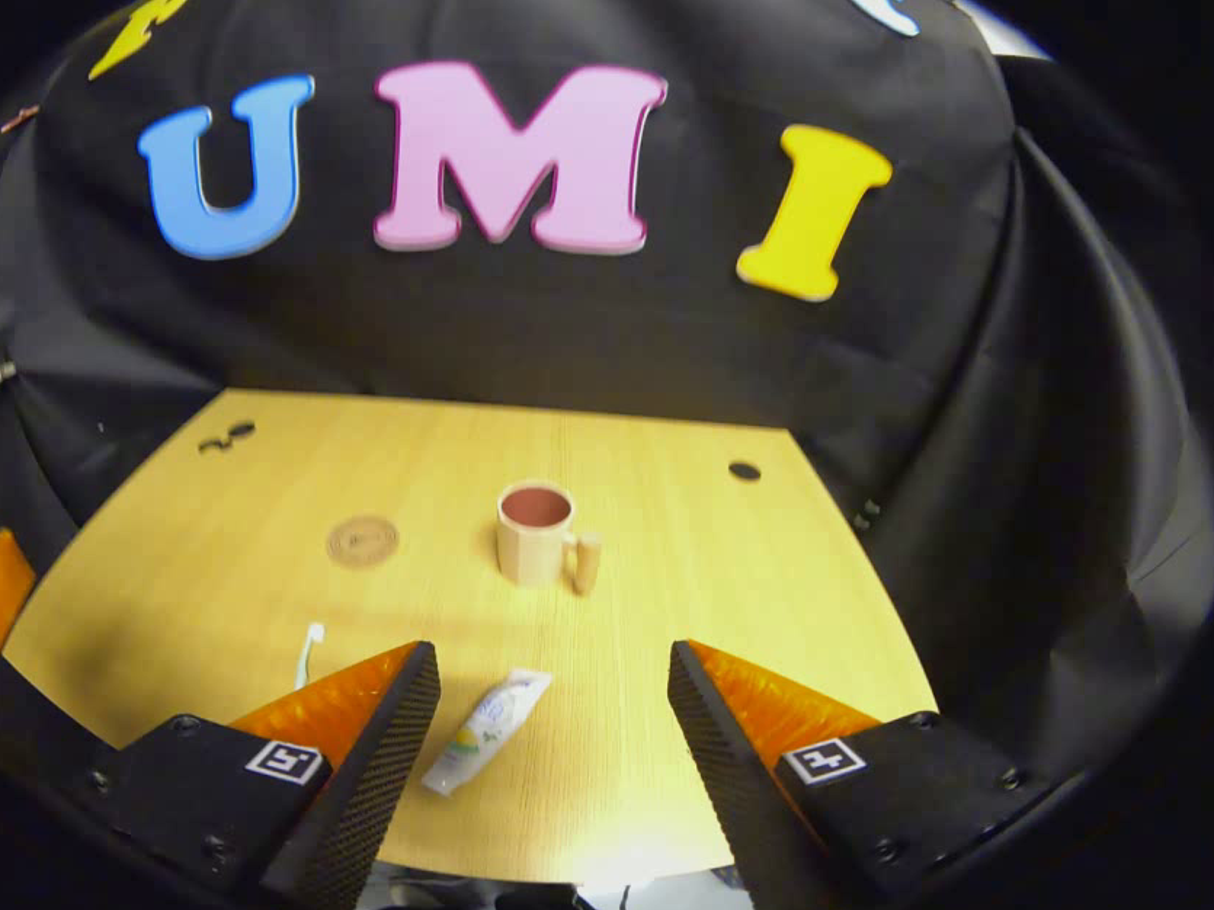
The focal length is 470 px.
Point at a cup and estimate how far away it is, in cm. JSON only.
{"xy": [532, 505], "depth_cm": 48.6}
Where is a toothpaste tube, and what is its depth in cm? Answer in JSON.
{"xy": [500, 713], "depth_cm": 32.9}
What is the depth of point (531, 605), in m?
0.453
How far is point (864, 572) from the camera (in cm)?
48.4
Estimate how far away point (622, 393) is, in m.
0.727
